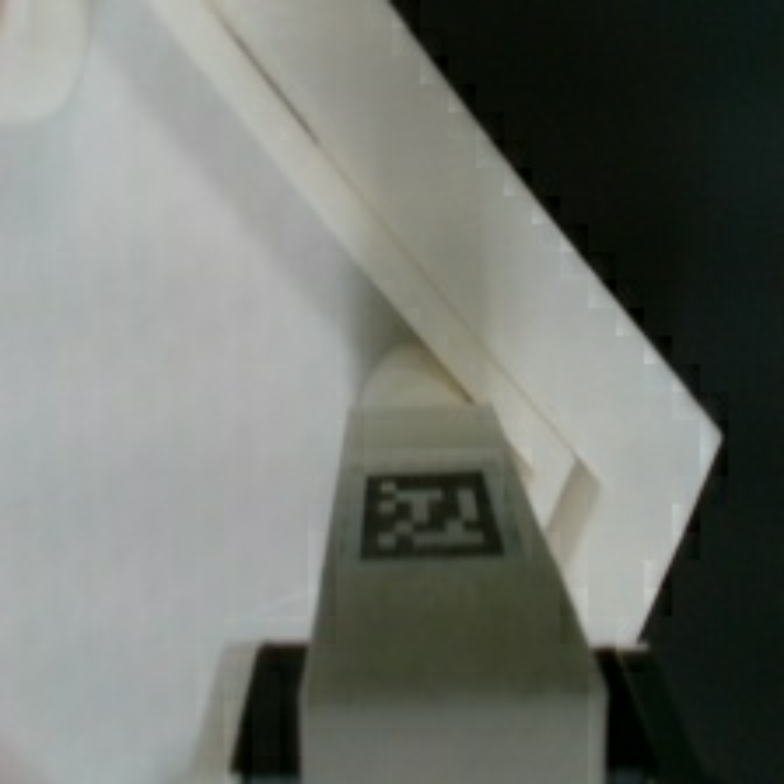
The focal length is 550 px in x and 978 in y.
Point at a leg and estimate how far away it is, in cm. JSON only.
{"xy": [435, 526], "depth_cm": 8.0}
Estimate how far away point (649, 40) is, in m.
0.138
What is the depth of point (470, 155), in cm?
11.3
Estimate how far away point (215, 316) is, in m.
0.142
